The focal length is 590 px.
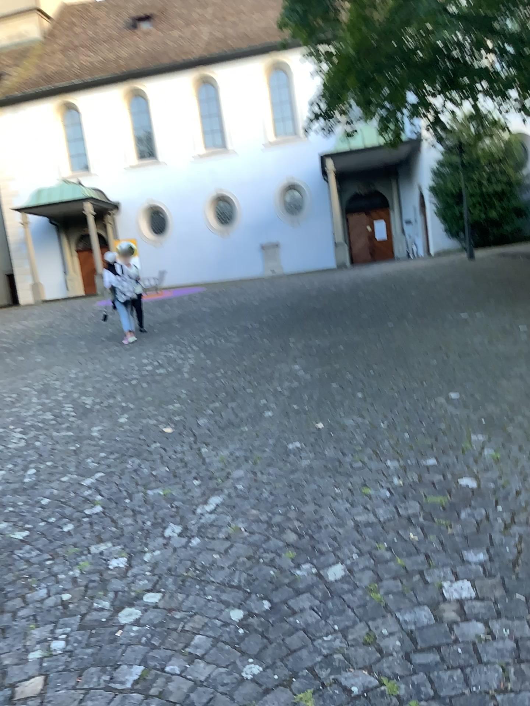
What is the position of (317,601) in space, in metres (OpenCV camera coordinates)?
(0.20, 0.94, 2.16)

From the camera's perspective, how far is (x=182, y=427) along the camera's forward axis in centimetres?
451

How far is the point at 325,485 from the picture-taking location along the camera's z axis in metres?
3.10

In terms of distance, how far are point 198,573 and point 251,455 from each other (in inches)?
51.0

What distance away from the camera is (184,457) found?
152 inches

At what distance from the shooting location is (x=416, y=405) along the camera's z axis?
4.11 metres

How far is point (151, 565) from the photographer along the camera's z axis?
102 inches

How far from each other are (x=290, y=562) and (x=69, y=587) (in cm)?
96

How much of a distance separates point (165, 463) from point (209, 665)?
6.44ft

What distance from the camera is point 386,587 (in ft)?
7.07

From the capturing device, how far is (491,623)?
1.89 m

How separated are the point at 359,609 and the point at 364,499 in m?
0.83

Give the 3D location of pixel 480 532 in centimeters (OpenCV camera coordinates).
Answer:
(89, 77, 241)

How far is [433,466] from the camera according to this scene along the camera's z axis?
121 inches

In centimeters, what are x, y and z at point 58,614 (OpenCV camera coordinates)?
(-82, 108, 235)

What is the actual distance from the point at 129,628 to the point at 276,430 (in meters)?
2.06

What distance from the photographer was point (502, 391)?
13.5 ft
